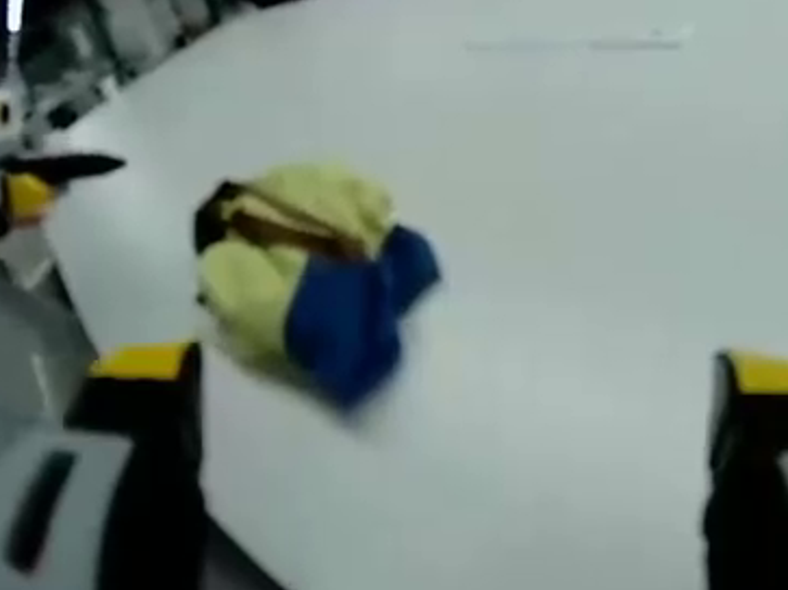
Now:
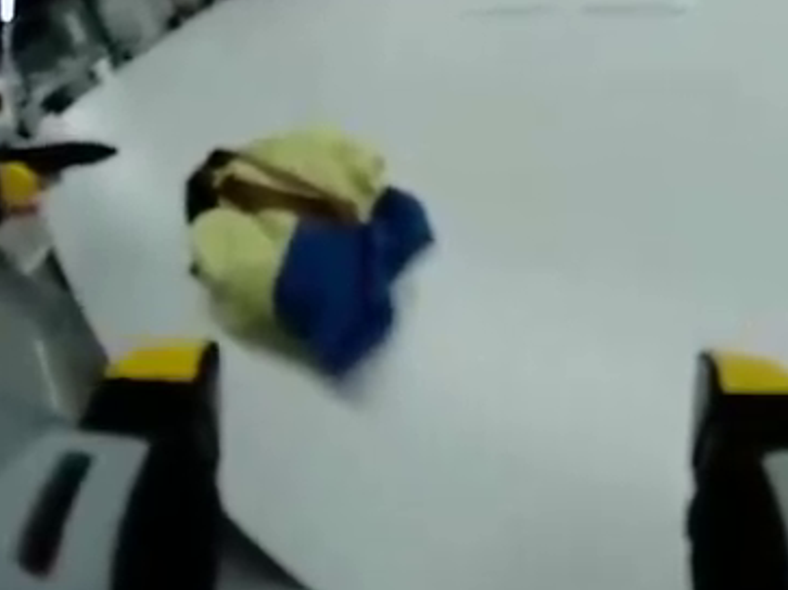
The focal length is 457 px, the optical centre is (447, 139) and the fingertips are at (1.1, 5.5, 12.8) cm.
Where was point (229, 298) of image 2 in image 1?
[238, 331]
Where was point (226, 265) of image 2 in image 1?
[238, 301]
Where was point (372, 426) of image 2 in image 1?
[379, 455]
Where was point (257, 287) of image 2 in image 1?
[267, 322]
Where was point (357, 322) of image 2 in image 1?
[365, 357]
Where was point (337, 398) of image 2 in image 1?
[345, 429]
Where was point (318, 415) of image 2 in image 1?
[325, 445]
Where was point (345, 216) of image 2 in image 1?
[354, 254]
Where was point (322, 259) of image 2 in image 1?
[331, 296]
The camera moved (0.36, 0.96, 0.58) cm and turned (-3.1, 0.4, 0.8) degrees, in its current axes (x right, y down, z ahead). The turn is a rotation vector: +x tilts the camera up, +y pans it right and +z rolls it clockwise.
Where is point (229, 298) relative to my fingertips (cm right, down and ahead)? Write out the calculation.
Same point in image 1: (238, 331)
Lens distortion: significant, but it mostly cancels in the depth
Corrected for the turn = (238, 331) rotated by (3.1, -0.4, -0.8) degrees = (241, 306)
Disparity in x = 241 - 229 = 12 px
Pixels from centre = 241 - 447 = -206 px
Depth = (focal length · move right - pixels from centre · move ahead) / disparity = (457 · 0.36 - (-206) · 0.58) / 12 = (164.52 - (-119.48)) / 12 = 284 / 12 = 23.7 cm
Right of the camera ≈ -13.0 cm
Down from the camera ≈ 9.4 cm
Offset = (right, down, depth) - fingertips = (-13.0, 9.4, 23.7) - (1.1, 5.5, 12.8) = (-14.1, 3.9, 10.9) cm
Between the fingers? no
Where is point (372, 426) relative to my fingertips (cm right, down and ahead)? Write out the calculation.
Same point in image 1: (379, 455)
Lens distortion: too large to triangulate
Depth ≈ 18.7 cm
Right of the camera ≈ -3.6 cm
Down from the camera ≈ 13.8 cm
Offset = (right, down, depth) - fingertips = (-3.6, 13.8, 18.7) - (1.1, 5.5, 12.8) = (-4.7, 8.3, 5.9) cm
Between the fingers? no
